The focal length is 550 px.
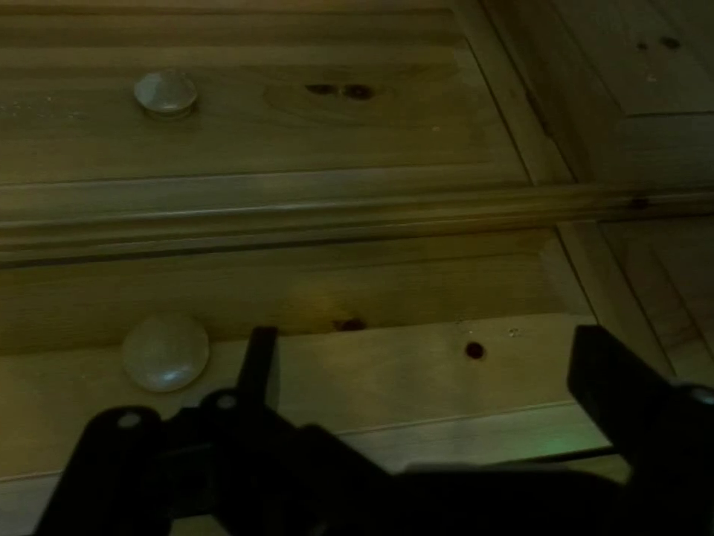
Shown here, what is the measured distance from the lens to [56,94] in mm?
386

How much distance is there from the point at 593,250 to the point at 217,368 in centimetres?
26.5

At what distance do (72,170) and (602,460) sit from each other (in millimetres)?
362

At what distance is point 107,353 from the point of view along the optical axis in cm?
28.8

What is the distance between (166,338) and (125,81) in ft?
0.754

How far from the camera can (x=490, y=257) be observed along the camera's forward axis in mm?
368

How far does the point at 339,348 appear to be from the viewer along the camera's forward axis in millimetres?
311

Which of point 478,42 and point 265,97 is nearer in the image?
point 265,97

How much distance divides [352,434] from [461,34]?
1.281 feet

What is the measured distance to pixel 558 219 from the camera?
39.8cm

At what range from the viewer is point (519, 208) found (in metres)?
0.387

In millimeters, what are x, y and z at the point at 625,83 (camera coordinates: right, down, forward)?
(241, -166, 507)

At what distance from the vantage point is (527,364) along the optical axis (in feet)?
1.071

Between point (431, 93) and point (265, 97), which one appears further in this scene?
point (431, 93)

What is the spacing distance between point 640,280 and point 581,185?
0.077 meters

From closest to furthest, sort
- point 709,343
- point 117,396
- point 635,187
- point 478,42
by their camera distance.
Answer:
point 117,396
point 709,343
point 635,187
point 478,42

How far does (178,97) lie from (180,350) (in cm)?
19.7

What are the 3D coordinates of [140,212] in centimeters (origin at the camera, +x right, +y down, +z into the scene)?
(-13.2, -3.4, 32.5)

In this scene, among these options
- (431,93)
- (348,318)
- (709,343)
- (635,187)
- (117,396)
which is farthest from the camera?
(431,93)

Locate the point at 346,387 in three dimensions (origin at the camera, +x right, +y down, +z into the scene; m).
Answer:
(-0.006, 0.065, 0.298)

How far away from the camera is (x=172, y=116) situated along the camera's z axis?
0.387 metres

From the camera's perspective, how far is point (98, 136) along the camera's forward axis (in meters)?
0.369

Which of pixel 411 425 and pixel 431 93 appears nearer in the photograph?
pixel 411 425
